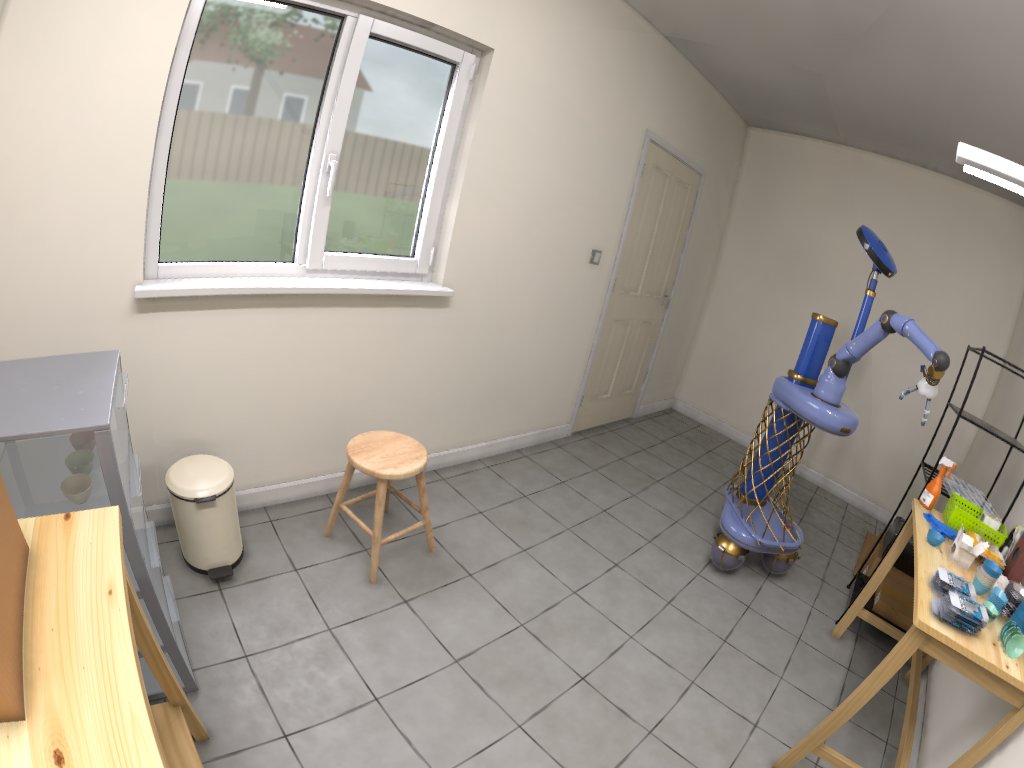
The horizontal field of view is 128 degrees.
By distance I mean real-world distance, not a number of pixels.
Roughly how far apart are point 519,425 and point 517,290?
32.91 inches

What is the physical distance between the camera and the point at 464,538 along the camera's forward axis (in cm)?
187.9

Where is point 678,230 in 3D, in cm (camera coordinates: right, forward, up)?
(120.7, 304.8, 111.3)

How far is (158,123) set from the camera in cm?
95.1

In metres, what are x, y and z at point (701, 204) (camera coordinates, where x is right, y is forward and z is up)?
(1.448, 3.116, 1.372)

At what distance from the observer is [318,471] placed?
1.860 metres

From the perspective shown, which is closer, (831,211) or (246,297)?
(246,297)

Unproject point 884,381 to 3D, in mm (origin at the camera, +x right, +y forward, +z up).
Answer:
(2828, 2678, 19)

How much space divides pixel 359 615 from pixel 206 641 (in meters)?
0.535

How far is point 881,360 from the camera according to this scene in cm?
268.5

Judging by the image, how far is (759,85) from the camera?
91.34 inches

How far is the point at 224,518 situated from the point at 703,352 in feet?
12.353

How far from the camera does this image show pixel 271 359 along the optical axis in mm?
1530

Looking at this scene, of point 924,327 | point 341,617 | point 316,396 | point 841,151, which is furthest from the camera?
point 841,151

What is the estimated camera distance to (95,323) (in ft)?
3.355

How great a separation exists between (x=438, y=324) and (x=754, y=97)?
282.4cm

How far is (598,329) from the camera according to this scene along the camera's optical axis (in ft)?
9.195

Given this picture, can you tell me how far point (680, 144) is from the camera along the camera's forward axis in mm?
2649

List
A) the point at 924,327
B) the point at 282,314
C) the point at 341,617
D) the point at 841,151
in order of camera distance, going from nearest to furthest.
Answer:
the point at 341,617 < the point at 282,314 < the point at 924,327 < the point at 841,151

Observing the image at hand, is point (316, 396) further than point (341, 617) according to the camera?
Yes

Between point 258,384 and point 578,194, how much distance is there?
1.771 metres

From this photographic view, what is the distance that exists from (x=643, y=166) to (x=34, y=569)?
3019mm

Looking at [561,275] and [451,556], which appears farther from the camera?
[561,275]
